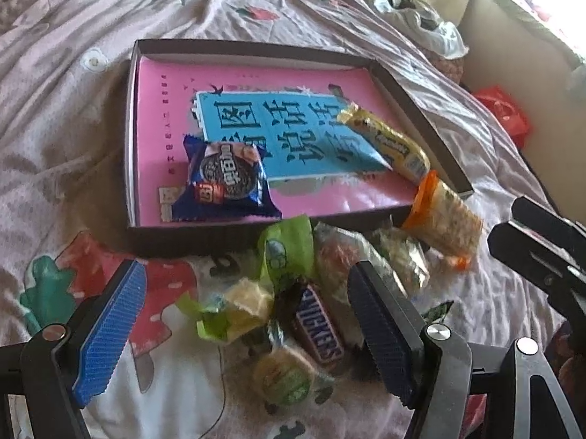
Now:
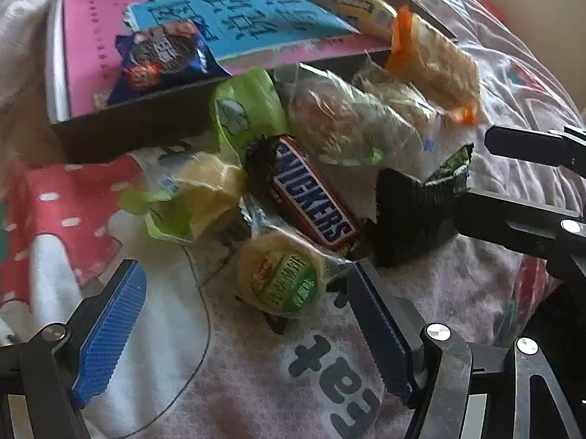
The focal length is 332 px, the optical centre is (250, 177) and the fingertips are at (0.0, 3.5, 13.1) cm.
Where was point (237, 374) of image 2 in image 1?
[237, 437]
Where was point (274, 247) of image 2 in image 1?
[284, 361]
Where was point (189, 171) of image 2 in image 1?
[235, 293]
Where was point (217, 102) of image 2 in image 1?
[266, 241]
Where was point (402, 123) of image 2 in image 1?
[399, 287]
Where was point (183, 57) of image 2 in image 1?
[244, 185]
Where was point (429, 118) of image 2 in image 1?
[421, 283]
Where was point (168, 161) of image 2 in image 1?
[219, 280]
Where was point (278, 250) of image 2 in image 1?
[287, 364]
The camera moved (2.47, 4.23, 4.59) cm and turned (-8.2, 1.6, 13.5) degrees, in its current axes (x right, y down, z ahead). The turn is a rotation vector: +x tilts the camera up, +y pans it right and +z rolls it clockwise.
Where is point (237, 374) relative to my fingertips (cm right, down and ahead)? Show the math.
Match in image 1: (237, 437)
Lens distortion: too large to triangulate
Estimated depth: about 11.5 cm
Right of the camera: about -0.5 cm
Down from the camera: about 7.8 cm
Offset = (right, down, depth) - fingertips = (-0.5, 7.8, 11.5) - (0.0, 3.5, 13.1) = (-0.5, 4.3, -1.6) cm
Between the fingers? no
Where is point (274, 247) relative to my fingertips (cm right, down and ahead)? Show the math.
Match in image 1: (284, 361)
Lens distortion: too large to triangulate
Estimated depth: about 12.5 cm
Right of the camera = (x - centre x) * depth / focal length = (274 - 250) * 12.5 / 332 = 0.9 cm
Down from the camera = (y - centre y) * depth / focal length = (247 - 177) * 12.5 / 332 = 2.6 cm
Offset = (right, down, depth) - fingertips = (0.9, 2.6, 12.5) - (0.0, 3.5, 13.1) = (0.9, -0.9, -0.6) cm
Between the fingers? yes
